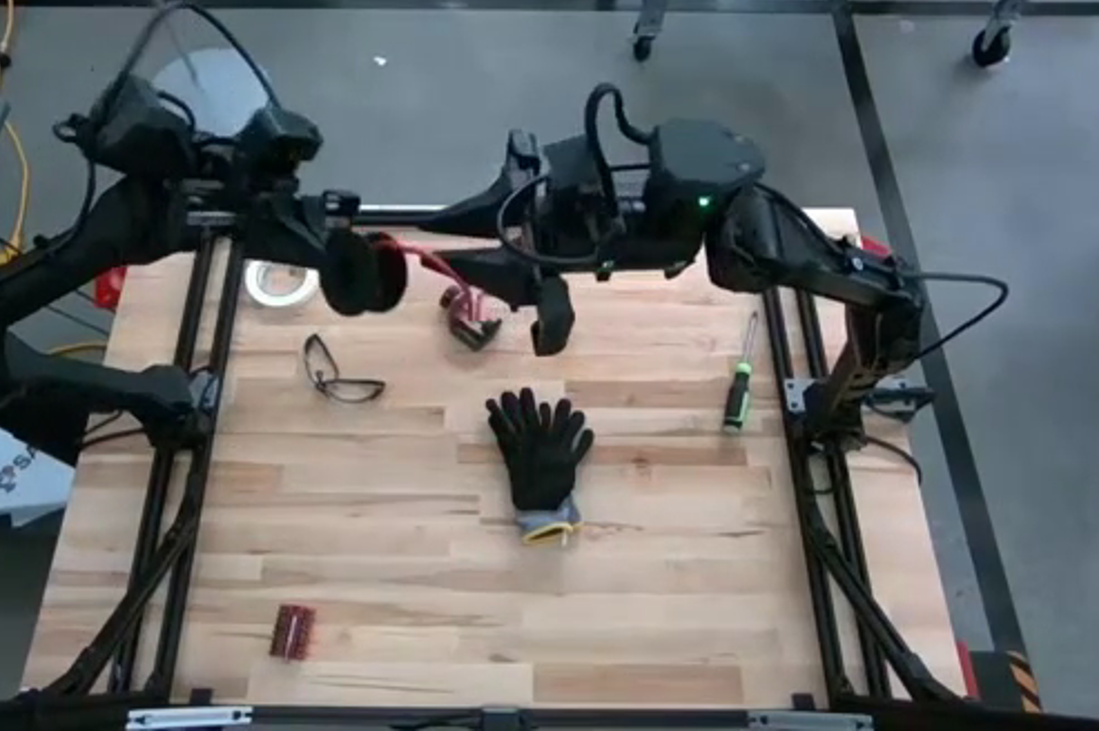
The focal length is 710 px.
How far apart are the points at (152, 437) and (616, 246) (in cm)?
70.9
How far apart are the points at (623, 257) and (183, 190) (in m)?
0.33
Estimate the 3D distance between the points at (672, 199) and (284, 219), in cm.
30.2
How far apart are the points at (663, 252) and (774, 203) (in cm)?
10.4
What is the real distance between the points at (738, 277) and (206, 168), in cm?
44.5
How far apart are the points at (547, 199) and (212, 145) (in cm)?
30.8
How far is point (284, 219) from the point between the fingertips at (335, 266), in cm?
5.6
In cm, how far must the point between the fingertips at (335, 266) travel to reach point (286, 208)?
6.4
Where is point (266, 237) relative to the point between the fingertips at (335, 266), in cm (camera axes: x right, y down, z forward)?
-6.0, -2.5, 1.5
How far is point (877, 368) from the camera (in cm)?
69.1
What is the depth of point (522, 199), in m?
0.54
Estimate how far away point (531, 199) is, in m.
0.53
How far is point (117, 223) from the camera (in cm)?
63.3
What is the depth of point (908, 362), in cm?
67.6
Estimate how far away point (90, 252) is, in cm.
63.8
